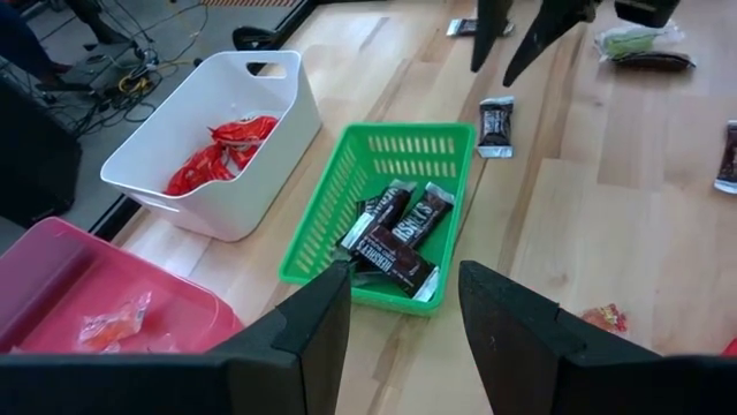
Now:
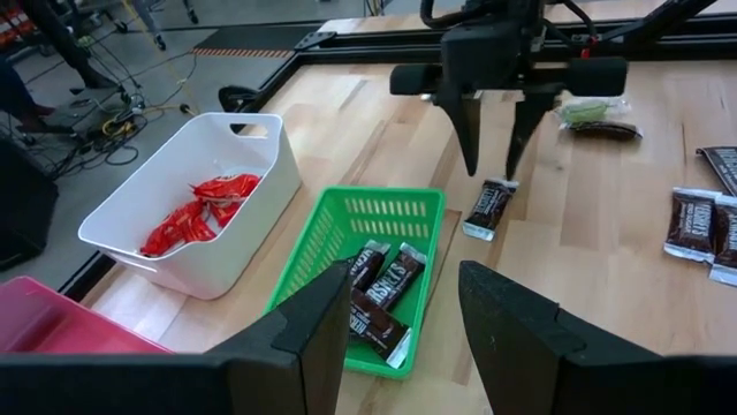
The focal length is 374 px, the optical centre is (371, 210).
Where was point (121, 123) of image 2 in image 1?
[136, 80]
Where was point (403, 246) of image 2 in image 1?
[429, 185]
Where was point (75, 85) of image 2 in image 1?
[88, 41]
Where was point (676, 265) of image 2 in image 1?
[727, 202]
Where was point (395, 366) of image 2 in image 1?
[423, 301]
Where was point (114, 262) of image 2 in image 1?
[139, 205]
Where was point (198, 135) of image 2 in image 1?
[213, 76]
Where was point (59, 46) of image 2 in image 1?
[69, 0]
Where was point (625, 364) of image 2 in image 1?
on the gripper
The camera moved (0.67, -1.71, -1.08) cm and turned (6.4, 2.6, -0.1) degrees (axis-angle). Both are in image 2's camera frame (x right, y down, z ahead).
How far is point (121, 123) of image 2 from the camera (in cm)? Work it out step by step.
Same point in image 1: (136, 80)
Lens distortion: small
Without the rotation = (136, 80) rotated by (-6.4, -2.6, 0.1) degrees = (120, 122)
Disparity in x = 120 − 121 = -1 px, too small to triangulate
Depth by eye ≈ 283.3 cm
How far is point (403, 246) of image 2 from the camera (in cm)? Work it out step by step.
Same point in image 1: (429, 185)
Lens distortion: small
Without the rotation = (429, 185) rotated by (-6.4, -2.6, 0.1) degrees = (412, 227)
Disparity in y = 227 − 246 = -19 px
Pixels from centre = 227 − 210 = 17 px
Depth = (focal length × move down − pixels from centre × move ahead) ÷ disparity = (374 × (-1.71) − 17 × (-1.08)) ÷ (-19) = (-639.54 − (-18.36)) ÷ (-19) = -621.18 ÷ (-19) = 32.7 cm
